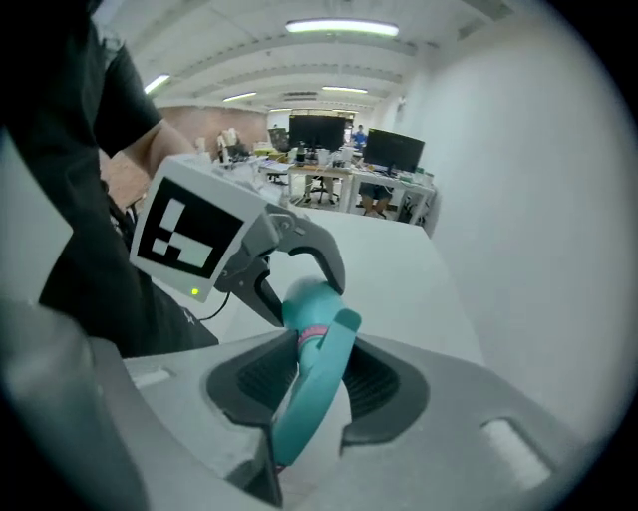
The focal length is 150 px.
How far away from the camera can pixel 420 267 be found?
1.401ft

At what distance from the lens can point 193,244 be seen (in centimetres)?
7.7

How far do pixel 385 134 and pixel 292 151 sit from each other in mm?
960

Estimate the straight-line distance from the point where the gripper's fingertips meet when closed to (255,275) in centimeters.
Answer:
7.5

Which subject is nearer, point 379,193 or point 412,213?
point 412,213

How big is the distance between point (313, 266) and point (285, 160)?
1.638 m

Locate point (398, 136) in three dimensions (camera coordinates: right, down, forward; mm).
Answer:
(741, -1163, 1130)

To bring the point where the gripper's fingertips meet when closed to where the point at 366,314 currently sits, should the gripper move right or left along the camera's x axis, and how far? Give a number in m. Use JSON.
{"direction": "right", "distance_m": 0.105}

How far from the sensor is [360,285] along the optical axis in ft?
1.198

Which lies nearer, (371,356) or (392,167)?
(371,356)

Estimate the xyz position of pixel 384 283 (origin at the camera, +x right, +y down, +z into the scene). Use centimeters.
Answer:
(16.5, 7.0, 37.5)

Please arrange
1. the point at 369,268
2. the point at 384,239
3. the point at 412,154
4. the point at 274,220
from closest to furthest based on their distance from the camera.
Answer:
1. the point at 274,220
2. the point at 369,268
3. the point at 384,239
4. the point at 412,154

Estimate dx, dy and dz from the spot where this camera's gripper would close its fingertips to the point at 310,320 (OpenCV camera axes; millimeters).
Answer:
(-2, 3, 20)

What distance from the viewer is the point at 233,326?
26.8 centimetres

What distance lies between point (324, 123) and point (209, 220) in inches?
68.14

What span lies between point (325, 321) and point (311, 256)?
31.4 cm

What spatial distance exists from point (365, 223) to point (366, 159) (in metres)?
1.171

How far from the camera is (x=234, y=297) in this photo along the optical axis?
1.047 feet

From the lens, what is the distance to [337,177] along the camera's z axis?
1360 millimetres

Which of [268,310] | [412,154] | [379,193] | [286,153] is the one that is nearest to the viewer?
[268,310]

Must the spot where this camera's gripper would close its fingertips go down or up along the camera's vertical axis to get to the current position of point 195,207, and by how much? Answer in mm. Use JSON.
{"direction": "up", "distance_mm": 81}

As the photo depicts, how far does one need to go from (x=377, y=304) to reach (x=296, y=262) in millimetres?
233

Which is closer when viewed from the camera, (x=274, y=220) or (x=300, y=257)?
(x=274, y=220)

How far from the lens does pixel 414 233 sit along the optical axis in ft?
1.881

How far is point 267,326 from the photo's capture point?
0.276 m

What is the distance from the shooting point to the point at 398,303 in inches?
13.07

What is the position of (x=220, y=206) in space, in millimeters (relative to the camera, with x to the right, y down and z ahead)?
(-57, -29, 74)
